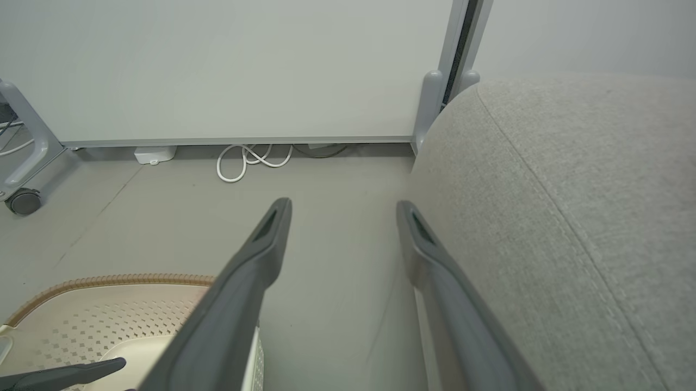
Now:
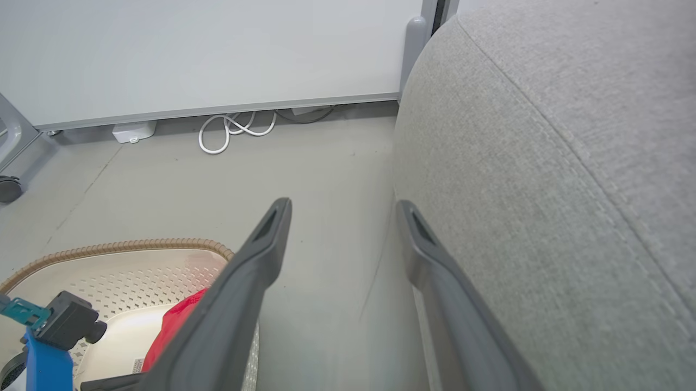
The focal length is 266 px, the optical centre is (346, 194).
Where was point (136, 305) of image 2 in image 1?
[143, 333]
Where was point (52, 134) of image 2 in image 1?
[75, 150]
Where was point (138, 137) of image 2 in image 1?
[158, 160]
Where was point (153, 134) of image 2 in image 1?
[173, 158]
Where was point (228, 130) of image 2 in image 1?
[245, 159]
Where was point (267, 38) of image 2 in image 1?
[292, 81]
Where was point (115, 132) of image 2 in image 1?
[137, 154]
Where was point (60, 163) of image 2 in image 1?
[79, 179]
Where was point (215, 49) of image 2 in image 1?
[242, 87]
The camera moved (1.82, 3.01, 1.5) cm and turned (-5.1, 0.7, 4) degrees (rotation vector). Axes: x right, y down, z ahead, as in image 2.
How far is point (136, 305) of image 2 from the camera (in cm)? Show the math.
Match in image 1: (143, 333)
Lens distortion: too large to triangulate
Depth by eye: about 38.3 cm
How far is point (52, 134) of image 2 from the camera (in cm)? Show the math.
Match in image 1: (75, 150)
Lens distortion: too large to triangulate
Depth by eye: about 71.5 cm
